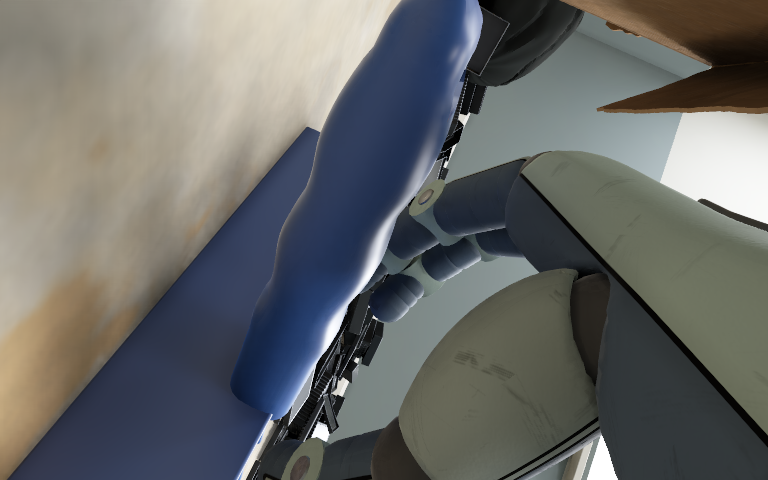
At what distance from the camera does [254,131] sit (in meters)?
0.19

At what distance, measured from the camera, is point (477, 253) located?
0.17 m

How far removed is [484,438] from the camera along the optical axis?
8.1 cm

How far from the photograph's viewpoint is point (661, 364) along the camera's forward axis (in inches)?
2.47

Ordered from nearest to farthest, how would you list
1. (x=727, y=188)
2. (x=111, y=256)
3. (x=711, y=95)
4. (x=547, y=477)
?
(x=111, y=256) < (x=711, y=95) < (x=547, y=477) < (x=727, y=188)

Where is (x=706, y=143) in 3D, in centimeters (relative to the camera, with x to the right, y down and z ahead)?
(148.5, -44.4, 260.1)

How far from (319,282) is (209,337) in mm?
72

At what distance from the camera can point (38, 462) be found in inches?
5.36

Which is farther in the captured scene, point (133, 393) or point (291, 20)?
point (291, 20)

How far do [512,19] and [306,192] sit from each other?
93.5 centimetres

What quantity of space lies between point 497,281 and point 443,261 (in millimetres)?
2237

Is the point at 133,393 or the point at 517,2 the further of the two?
the point at 517,2

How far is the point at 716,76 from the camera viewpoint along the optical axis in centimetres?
62.5

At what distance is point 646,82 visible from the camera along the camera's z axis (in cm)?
265.7

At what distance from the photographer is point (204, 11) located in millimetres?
125

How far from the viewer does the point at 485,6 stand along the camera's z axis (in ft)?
3.10

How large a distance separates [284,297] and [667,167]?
277.9 cm

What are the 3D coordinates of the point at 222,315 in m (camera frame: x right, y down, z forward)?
(-0.051, 0.024, 0.178)

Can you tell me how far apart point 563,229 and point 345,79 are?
219mm

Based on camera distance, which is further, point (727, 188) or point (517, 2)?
point (727, 188)

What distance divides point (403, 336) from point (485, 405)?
7.259 feet

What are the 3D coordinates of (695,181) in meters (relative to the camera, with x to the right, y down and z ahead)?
(1.404, -0.264, 2.547)

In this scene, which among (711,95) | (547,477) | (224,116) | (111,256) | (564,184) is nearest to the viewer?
(564,184)
